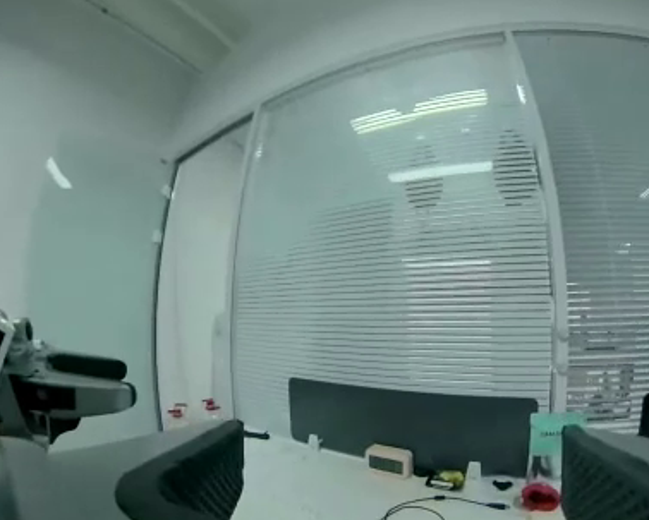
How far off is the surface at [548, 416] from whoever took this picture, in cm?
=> about 44.6 centimetres
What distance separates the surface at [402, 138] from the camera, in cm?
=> about 98.6 centimetres
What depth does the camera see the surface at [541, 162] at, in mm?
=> about 642 millimetres
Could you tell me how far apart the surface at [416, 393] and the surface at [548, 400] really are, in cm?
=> about 40.3 centimetres
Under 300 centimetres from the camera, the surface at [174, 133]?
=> yes
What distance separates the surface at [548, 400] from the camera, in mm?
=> about 489 millimetres
